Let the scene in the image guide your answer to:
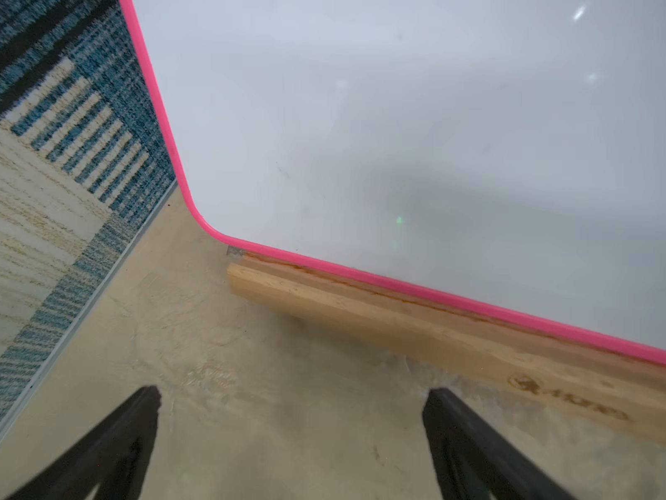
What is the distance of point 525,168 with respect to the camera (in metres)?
0.094

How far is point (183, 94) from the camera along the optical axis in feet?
0.363

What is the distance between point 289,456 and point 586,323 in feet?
0.489

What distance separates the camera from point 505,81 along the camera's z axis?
8.3 cm

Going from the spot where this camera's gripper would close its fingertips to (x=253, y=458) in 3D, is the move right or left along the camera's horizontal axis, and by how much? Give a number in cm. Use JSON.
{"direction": "left", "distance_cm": 3.4}

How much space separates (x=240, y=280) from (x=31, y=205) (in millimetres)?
207

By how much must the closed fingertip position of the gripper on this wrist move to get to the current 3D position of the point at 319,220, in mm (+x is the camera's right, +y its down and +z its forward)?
(5, -61, 34)

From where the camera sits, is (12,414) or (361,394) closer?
(361,394)

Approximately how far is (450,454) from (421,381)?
0.253 feet

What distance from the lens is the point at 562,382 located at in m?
0.115

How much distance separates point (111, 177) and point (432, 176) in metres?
0.289

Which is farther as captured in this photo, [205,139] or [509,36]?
[205,139]

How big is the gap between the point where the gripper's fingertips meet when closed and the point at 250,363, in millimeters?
94

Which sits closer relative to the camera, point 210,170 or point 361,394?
point 210,170

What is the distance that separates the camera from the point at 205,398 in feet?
0.560

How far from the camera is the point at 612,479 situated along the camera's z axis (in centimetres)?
14.4

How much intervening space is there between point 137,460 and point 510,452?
0.100 metres

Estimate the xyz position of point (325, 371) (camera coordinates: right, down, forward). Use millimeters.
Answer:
(-6, 68, 172)

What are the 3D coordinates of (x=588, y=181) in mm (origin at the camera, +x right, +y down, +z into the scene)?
(74, -19, 92)

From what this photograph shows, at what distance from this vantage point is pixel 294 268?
15.1 cm

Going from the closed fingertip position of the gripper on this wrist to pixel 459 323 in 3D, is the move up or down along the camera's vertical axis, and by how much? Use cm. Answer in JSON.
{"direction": "up", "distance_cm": 2.0}

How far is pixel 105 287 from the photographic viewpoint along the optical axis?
0.715ft

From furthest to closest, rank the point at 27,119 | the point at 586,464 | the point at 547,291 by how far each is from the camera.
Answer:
the point at 27,119 → the point at 586,464 → the point at 547,291

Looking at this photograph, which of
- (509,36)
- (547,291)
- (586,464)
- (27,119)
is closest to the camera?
(509,36)

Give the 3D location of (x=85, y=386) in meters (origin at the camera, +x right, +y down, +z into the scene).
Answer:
(-0.176, 0.091, 0.180)

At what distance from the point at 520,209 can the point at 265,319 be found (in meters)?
0.150

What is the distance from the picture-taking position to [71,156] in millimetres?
210
